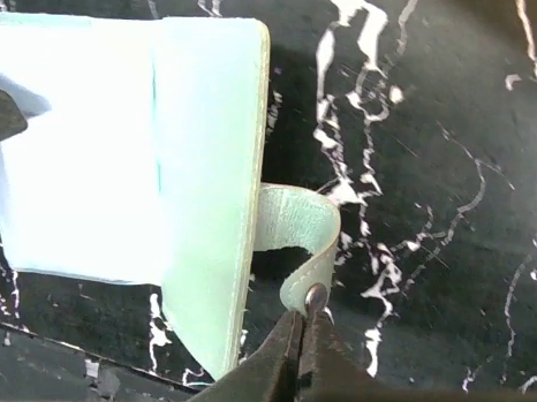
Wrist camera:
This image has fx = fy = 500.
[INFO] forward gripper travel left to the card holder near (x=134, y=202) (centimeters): 5.6
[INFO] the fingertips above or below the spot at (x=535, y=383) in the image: above
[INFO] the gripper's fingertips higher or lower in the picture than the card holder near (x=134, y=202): lower
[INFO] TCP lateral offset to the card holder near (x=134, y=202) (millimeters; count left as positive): +65
